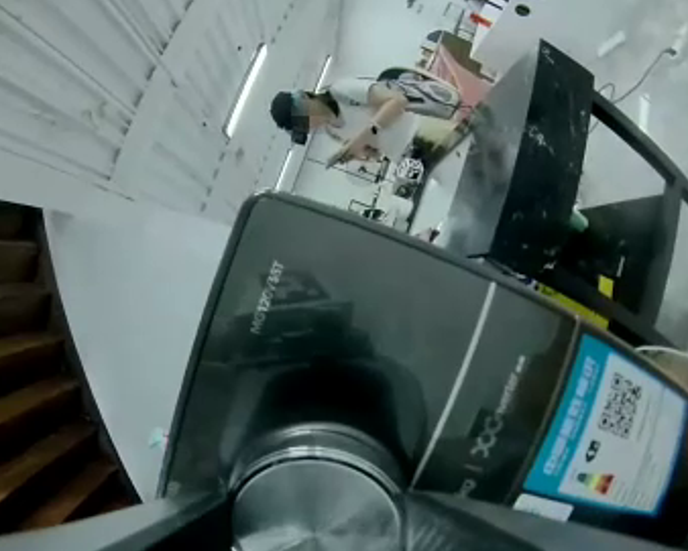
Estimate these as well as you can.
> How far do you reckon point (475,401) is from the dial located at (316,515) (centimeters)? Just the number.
6.7
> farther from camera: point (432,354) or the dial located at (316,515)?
point (432,354)
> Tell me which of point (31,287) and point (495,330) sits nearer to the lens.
point (495,330)
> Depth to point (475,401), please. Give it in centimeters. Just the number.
9.9
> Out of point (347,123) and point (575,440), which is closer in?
point (575,440)
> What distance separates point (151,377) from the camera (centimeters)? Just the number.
142.5
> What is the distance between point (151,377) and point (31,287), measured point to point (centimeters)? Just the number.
86.8
